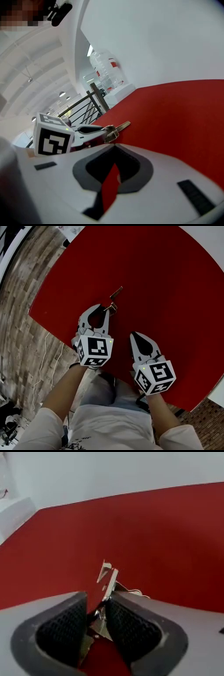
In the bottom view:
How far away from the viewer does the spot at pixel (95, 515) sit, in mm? 395 millimeters
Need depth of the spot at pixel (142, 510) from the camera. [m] 0.383 meters
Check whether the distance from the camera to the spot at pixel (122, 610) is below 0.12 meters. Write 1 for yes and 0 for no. 1
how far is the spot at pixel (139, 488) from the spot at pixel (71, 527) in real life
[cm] 40.5 centimeters
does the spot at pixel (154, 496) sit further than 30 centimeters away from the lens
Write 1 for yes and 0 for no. 1
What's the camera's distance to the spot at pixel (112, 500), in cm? 50.4 centimeters
